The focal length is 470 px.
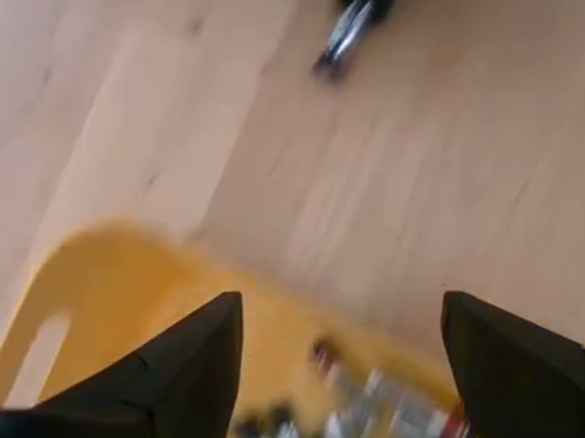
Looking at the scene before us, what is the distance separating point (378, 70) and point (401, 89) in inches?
0.61

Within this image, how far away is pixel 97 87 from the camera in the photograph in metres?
0.276

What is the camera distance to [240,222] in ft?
0.788

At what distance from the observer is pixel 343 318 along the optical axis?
219 mm

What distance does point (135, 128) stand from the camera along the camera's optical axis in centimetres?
26.5

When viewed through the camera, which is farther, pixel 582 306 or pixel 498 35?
pixel 498 35

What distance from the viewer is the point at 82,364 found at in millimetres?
208

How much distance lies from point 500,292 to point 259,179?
0.126 metres

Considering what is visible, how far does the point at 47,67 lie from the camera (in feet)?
0.947

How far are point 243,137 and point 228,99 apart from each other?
0.076 feet

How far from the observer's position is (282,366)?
0.223 m

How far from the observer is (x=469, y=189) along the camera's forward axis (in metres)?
0.213

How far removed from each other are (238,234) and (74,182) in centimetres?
10.6

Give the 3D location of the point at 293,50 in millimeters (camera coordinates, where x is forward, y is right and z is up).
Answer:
(247, 1, 88)

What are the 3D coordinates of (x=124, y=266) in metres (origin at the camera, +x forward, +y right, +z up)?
(0.207, -0.074, -0.021)

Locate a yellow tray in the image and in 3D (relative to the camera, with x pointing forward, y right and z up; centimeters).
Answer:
(115, 318), at (21.8, -8.2, -4.6)

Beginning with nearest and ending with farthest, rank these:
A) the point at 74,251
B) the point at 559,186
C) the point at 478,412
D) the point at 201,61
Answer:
the point at 478,412
the point at 74,251
the point at 559,186
the point at 201,61

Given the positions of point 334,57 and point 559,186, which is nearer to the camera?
point 559,186
